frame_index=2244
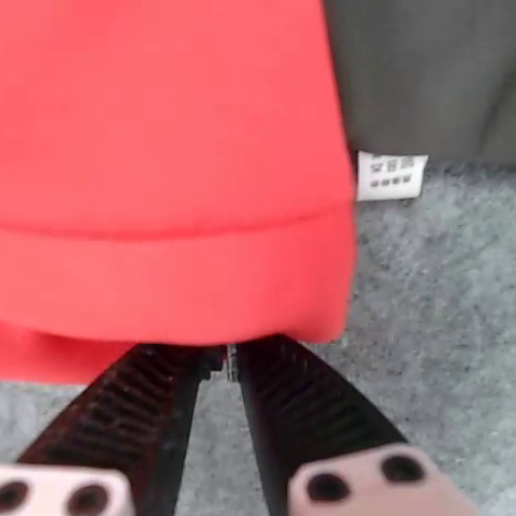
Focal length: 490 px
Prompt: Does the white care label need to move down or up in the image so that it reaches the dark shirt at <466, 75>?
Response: Up.

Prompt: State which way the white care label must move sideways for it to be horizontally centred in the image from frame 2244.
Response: Left.

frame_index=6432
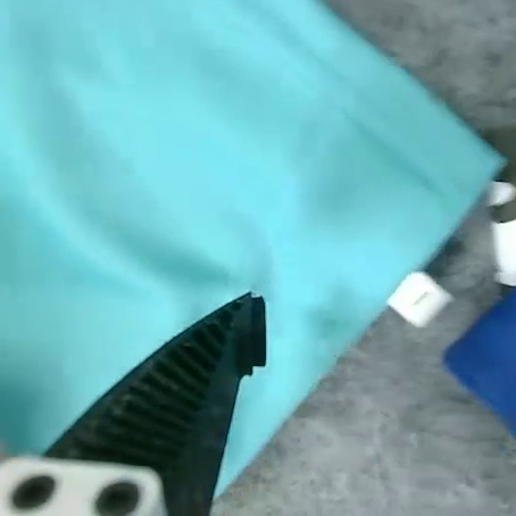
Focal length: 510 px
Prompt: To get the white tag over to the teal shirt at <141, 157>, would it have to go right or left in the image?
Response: Left.

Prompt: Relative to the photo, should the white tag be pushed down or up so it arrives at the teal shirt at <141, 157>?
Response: Up.

